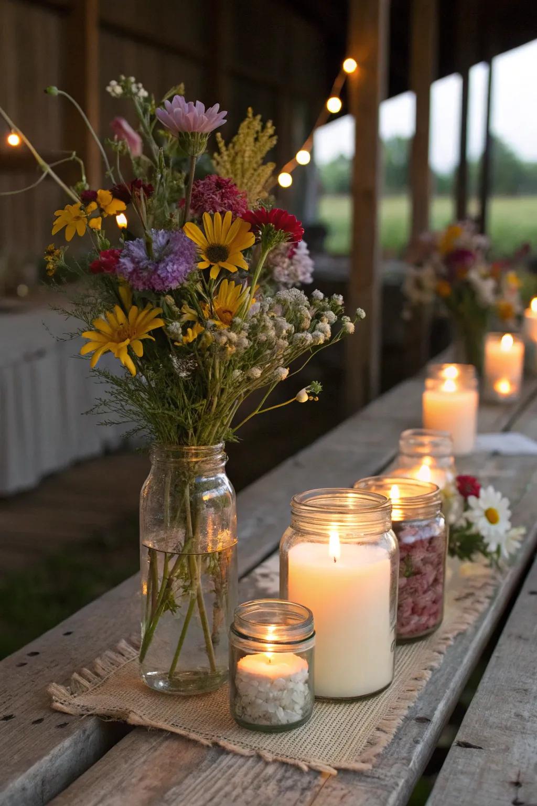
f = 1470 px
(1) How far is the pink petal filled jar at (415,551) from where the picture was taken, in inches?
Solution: Close to 44.2in.
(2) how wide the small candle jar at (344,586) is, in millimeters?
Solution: I'd estimate 80mm.
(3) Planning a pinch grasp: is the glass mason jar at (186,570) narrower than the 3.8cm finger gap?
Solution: No
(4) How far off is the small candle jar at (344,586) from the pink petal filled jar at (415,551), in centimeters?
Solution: approx 12.0cm
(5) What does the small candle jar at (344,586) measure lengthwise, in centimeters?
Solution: About 14.5cm.
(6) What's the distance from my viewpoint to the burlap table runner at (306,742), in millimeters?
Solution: Close to 969mm.
